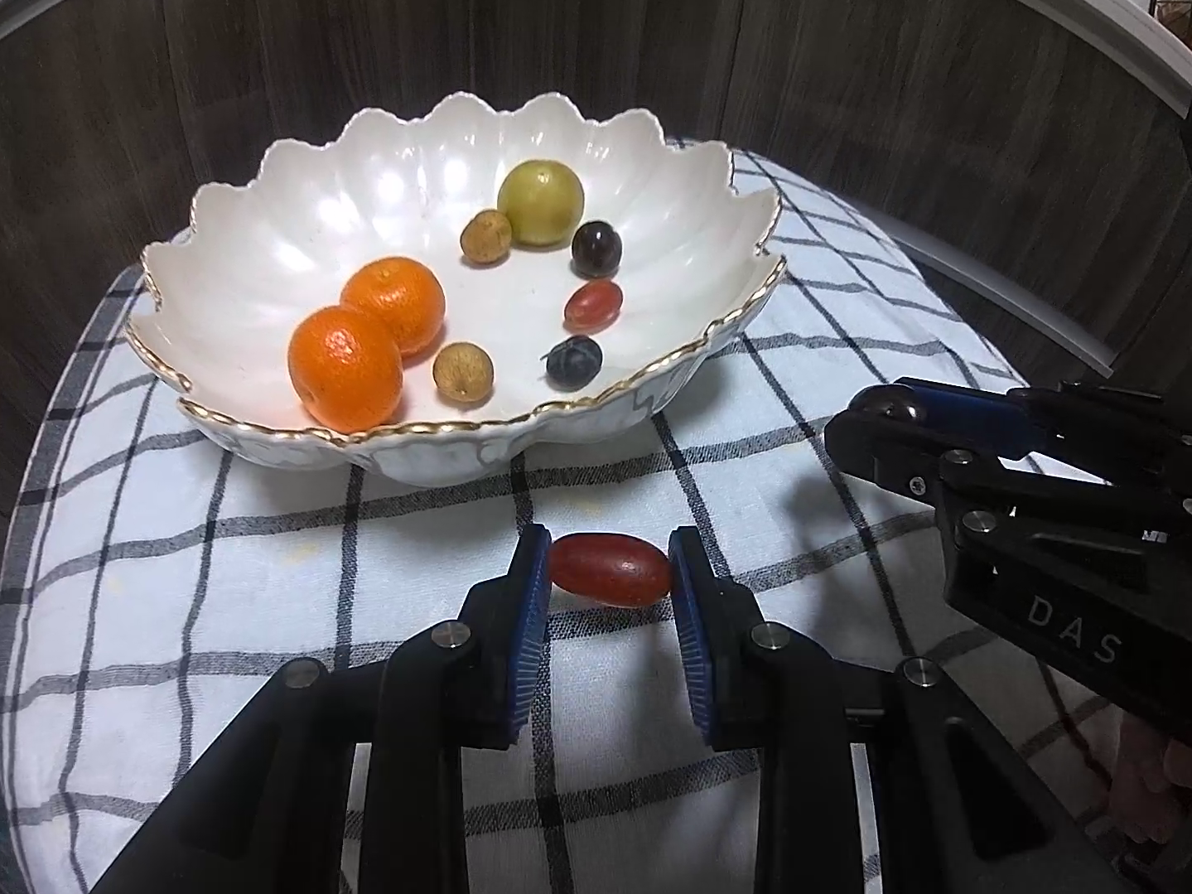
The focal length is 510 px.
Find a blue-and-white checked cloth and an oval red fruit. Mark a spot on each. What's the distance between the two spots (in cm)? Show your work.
Blue-and-white checked cloth: pixel (202, 594), depth ≈ 12.5 cm
Oval red fruit: pixel (610, 571), depth ≈ 11.1 cm
Difference in the image plane ≈ 14.3 cm
Depth difference = 12.5 − 11.1 = 1.4 cm
Distance = √(difference in the image plane² + depth difference²) = √(14.3² + 1.4²) = 14.4 cm
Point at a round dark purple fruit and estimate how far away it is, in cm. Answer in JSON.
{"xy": [898, 408], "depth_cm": 13.2}
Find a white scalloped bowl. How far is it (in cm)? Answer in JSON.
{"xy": [326, 213], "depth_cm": 24.6}
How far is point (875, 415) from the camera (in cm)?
13.3
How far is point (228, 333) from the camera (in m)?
0.174
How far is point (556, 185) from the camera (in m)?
0.241
